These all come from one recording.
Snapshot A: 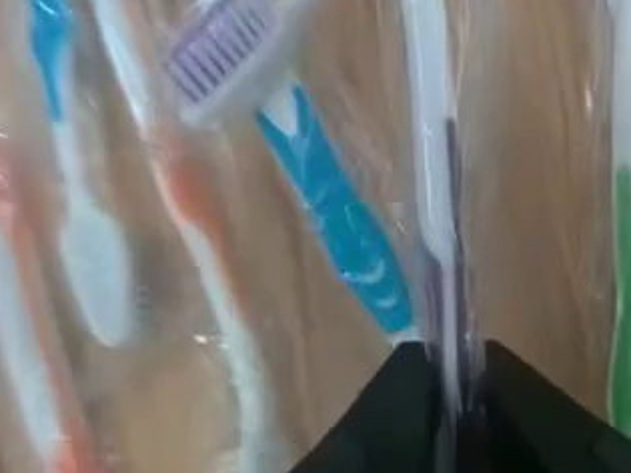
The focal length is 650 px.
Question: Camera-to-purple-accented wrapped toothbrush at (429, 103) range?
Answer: It's about 15.0 centimeters away.

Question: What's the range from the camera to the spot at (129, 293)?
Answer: Roughly 15.6 centimeters from the viewpoint.

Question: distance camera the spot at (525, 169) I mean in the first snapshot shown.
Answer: About 14.1 centimeters.

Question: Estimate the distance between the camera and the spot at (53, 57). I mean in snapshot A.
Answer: 18.3 centimeters from the camera.

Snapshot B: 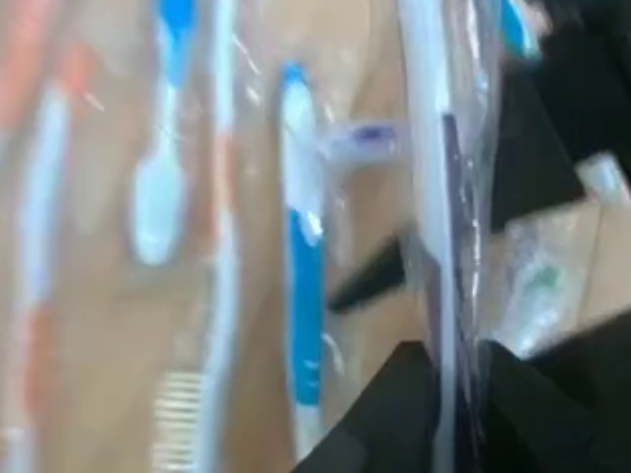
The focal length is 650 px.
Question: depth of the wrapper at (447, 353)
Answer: The wrapper at (447, 353) sits about 9.3 centimeters away.

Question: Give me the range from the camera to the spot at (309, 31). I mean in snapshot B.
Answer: 24.5 centimeters from the camera.

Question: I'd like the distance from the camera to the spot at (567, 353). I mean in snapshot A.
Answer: That's 12.6 centimeters.

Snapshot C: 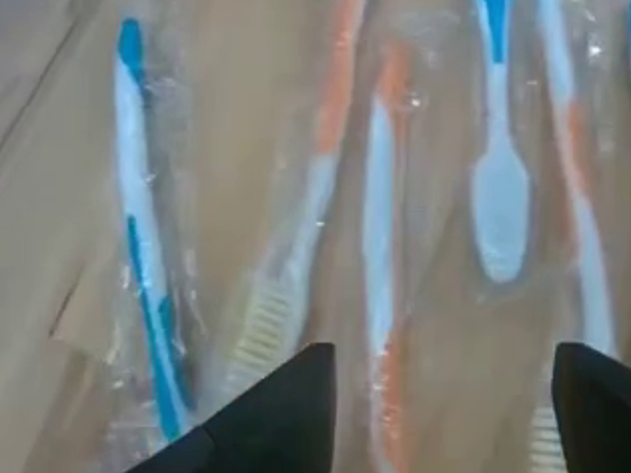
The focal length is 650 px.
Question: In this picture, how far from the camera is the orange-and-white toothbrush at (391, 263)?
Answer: Roughly 16.5 centimeters from the viewpoint.

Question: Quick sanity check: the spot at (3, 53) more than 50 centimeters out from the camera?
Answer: no

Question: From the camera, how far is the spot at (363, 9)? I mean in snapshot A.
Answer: It's 16.2 centimeters away.

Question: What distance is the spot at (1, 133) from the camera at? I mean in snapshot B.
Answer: Roughly 19.2 centimeters from the viewpoint.

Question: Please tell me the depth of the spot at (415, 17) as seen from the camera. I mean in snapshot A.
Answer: It's roughly 15.7 centimeters from the lens.

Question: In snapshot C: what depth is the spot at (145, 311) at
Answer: Around 16.8 centimeters.

